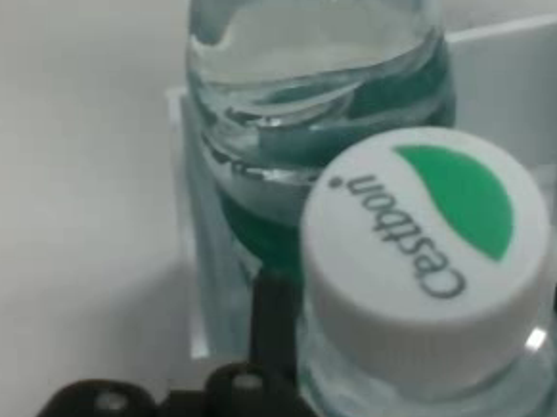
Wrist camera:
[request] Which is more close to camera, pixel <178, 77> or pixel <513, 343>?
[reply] Pretty sure it's pixel <513, 343>.
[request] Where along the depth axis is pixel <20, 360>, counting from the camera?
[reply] 374 mm, roughly.
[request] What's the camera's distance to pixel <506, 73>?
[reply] 330 mm.
